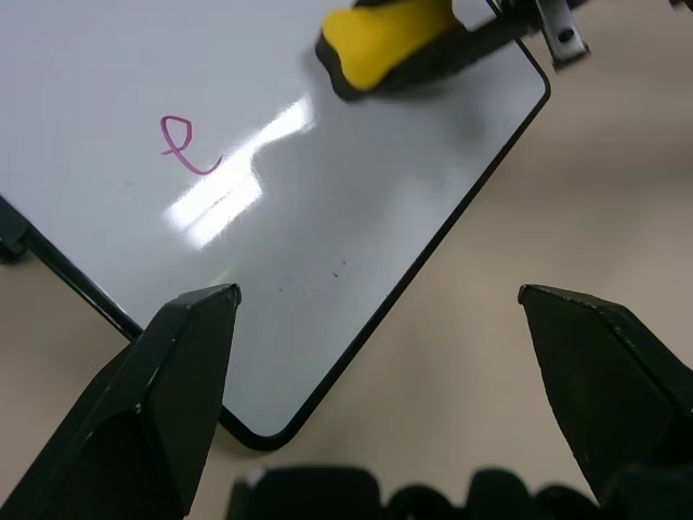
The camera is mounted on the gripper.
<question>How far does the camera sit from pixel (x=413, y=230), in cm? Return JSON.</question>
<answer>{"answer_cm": 19.8}</answer>
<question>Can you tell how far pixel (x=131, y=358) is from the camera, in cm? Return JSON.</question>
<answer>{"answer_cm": 6.5}</answer>
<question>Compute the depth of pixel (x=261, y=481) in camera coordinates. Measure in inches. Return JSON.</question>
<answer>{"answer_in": 2.0}</answer>
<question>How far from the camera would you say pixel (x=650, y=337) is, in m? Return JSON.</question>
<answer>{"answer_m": 0.069}</answer>
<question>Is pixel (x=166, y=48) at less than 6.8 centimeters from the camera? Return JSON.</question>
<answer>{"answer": false}</answer>
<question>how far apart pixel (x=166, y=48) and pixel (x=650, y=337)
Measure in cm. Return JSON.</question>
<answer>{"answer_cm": 17.4}</answer>
